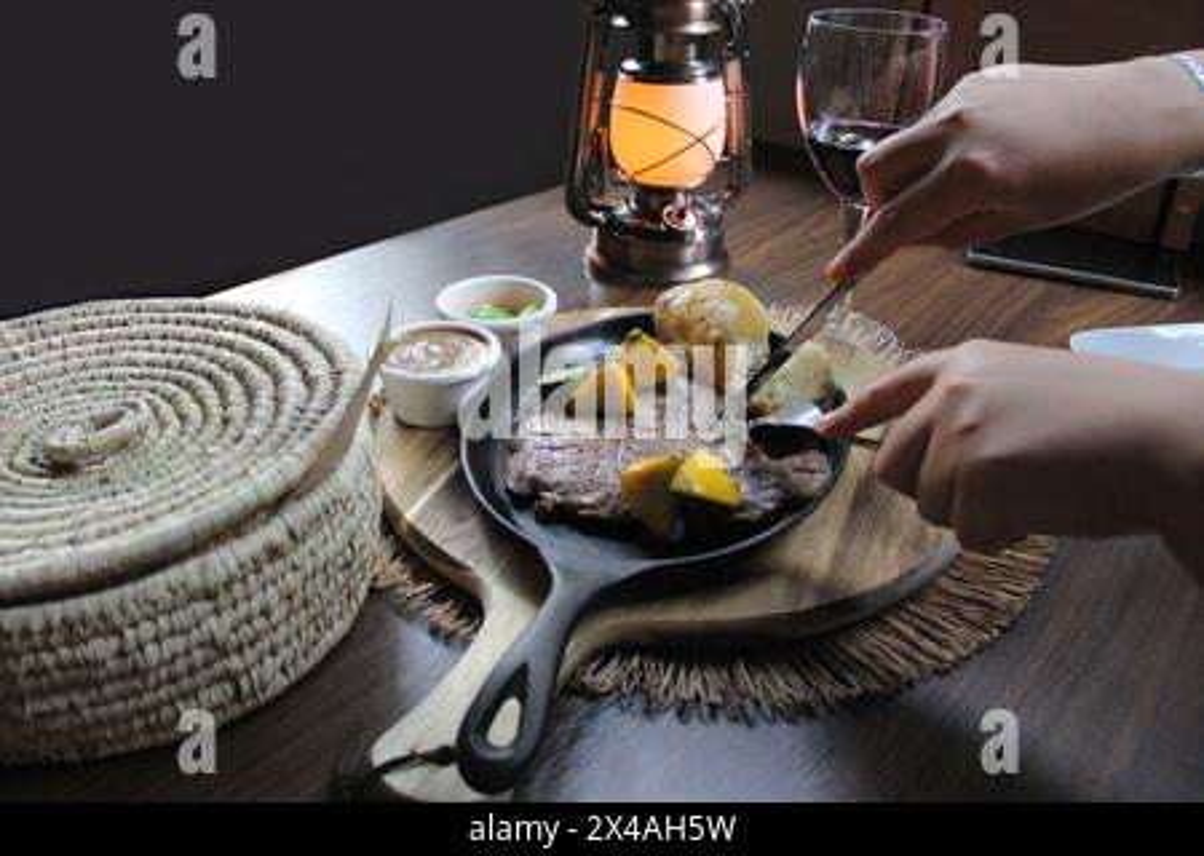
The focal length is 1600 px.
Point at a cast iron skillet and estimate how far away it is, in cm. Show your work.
Location: (568, 587)
Endpoints: (482, 790), (648, 314)
Size in the image = √((648 - 482)² + (790 - 314)²) = 504 px
True size ≈ 24.0 cm
Distance = focal length × true size / size in the image = 1600 × 24.0 / 504 = 76.2 cm
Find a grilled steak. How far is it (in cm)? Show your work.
Location: (606, 458)
Endpoints: (507, 469), (825, 485)
Size in the image = √((825 - 507)² + (485 - 469)²) = 318 px
True size ≈ 16.9 cm
Distance = focal length × true size / size in the image = 1600 × 16.9 / 318 = 85.0 cm
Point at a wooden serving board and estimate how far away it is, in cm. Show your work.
Location: (710, 611)
Endpoints: (442, 573), (951, 536)
Size in the image = √((951 - 442)² + (573 - 536)²) = 510 px
True size ≈ 25.9 cm
Distance = focal length × true size / size in the image = 1600 × 25.9 / 510 = 81.3 cm
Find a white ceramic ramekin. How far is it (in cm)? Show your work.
Location: (437, 386)
Endpoints: (394, 413), (493, 335)
Size in the image = √((493 - 394)² + (413 - 335)²) = 126 px
True size ≈ 7.3 cm
Distance = focal length × true size / size in the image = 1600 × 7.3 / 126 = 92.7 cm
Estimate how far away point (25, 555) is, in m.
0.672
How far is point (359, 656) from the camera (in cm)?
77.3
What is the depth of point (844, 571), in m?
0.815
